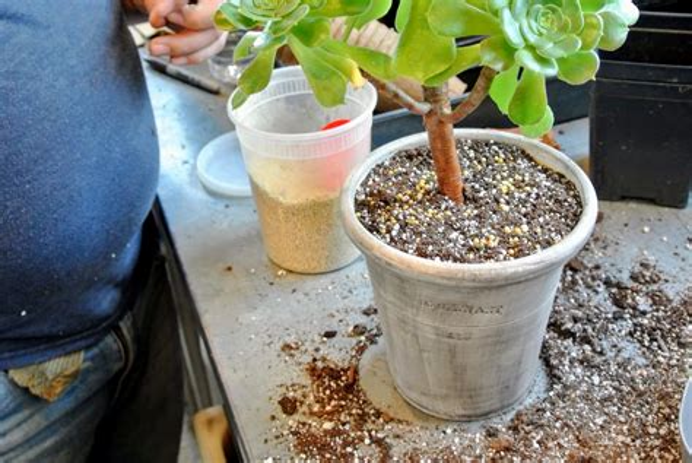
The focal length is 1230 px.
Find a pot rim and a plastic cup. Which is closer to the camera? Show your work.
Pot rim: at (472, 269), depth ≈ 78.5 cm
Plastic cup: at (302, 168), depth ≈ 96.7 cm
Compare the depths: 78.5 < 96.7
Answer: pot rim
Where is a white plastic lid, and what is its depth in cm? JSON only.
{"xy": [224, 167], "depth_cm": 114.8}
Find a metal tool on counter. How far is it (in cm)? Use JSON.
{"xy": [183, 75], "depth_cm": 129.5}
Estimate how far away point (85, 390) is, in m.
1.051
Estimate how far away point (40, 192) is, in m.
0.937
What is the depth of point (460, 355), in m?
0.847
